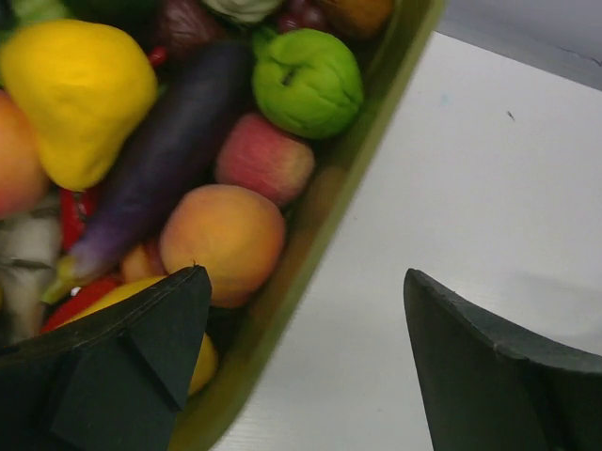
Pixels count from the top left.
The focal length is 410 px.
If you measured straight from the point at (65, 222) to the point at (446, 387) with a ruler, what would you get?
27.2 cm
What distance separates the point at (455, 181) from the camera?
41.9 cm
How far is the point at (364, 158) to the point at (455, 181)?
24.2 cm
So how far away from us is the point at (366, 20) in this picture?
27.4 cm
